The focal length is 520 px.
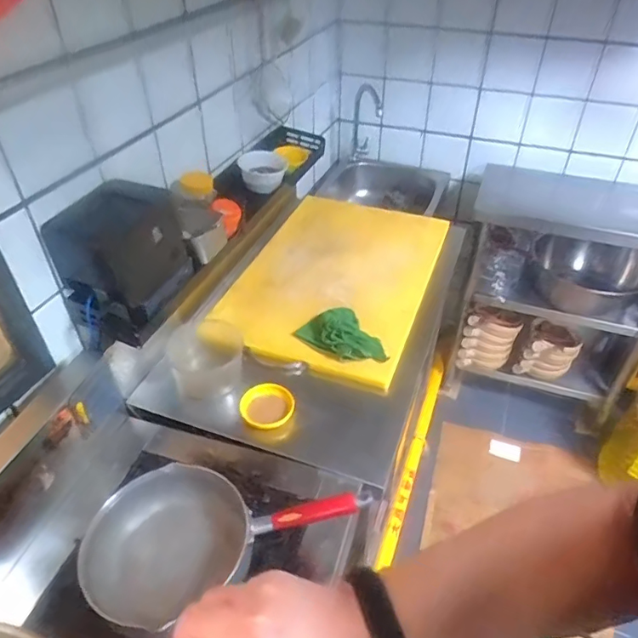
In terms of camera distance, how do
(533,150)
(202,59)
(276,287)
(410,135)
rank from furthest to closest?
1. (410,135)
2. (533,150)
3. (276,287)
4. (202,59)

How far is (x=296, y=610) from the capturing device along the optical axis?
35.4 centimetres

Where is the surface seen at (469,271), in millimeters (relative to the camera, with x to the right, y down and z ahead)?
(444, -139, 1523)

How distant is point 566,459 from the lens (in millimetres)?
1636

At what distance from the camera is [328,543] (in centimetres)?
71.2

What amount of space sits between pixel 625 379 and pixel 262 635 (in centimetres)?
156.7

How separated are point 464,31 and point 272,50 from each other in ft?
1.571

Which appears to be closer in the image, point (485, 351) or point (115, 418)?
point (115, 418)

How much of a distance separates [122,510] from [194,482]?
0.095 m

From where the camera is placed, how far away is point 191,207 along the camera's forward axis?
96.9cm

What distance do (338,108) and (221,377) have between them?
100.8 cm

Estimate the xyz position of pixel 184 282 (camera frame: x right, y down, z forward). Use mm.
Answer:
(-234, -63, 899)

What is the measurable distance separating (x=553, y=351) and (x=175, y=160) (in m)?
1.230

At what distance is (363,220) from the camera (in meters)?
1.167

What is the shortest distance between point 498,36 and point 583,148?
49.3cm

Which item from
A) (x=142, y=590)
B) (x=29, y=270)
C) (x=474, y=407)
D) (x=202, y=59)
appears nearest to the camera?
(x=142, y=590)

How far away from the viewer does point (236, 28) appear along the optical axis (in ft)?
3.353

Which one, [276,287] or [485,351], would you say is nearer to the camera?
[276,287]

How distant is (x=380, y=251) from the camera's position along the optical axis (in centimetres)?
113.7

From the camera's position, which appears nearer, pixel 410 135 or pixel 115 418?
pixel 115 418

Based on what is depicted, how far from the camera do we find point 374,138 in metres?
1.605

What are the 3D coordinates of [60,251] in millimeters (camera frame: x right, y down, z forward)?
(-378, -99, 759)

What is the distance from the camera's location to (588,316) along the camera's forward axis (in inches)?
59.06
